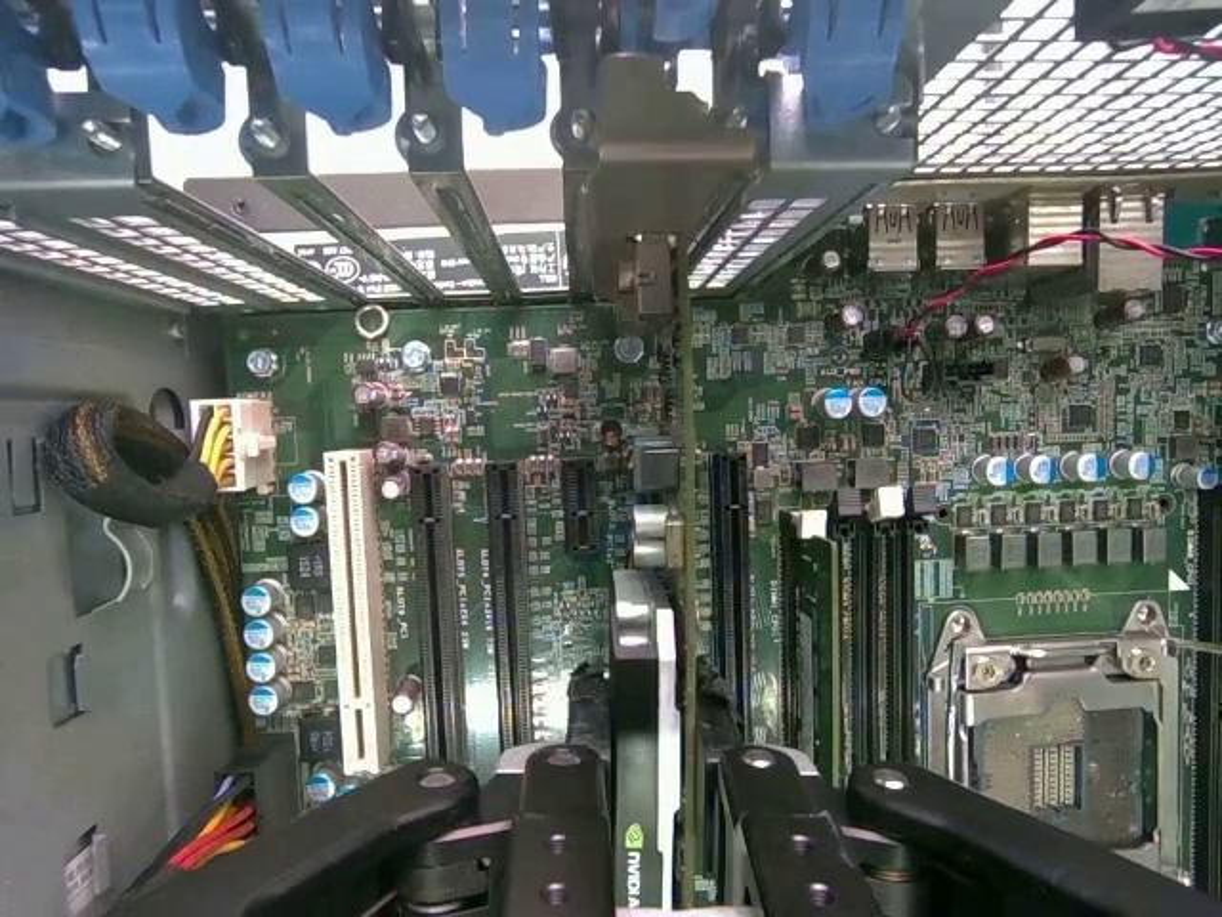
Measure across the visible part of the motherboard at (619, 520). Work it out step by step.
Physical span ≈ 26.7 cm
Edge pixels: (274, 491), (1200, 569)
Span in pixels = √((1200 - 274)² + (569 - 491)²) = 929 px
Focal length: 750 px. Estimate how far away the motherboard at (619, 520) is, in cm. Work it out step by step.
Distance = focal length × physical span / span in pixels = 750 × 26.7 / 929 = 21.6 cm
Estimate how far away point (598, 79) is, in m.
0.096
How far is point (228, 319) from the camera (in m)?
0.202
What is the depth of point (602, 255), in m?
0.149
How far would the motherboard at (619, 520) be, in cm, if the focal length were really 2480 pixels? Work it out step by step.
Distance = focal length × physical span / span in pixels = 2480 × 26.7 / 929 = 71.3 cm
